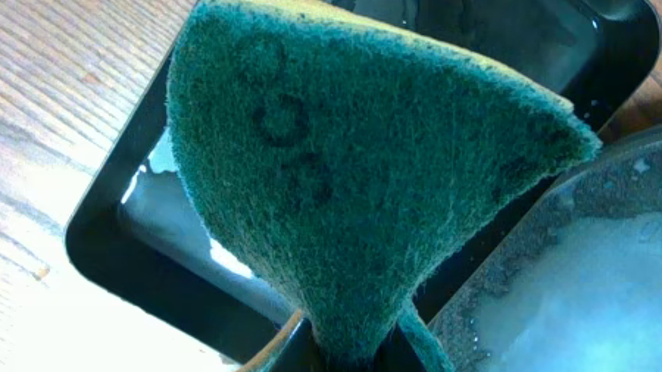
How far away does the spot at x=187, y=125 sit from the point where this was shot? Measure in m. -> The spot at x=187, y=125 has a depth from the camera of 0.08 m.
Can you tell if the spot at x=284, y=349 is closer to the camera than the spot at x=134, y=283? (Y/N) -> Y
Distance from camera: which is greater, the spot at x=453, y=300 or the spot at x=59, y=21? -> Of the spot at x=453, y=300 and the spot at x=59, y=21, the one farther from the camera is the spot at x=453, y=300.
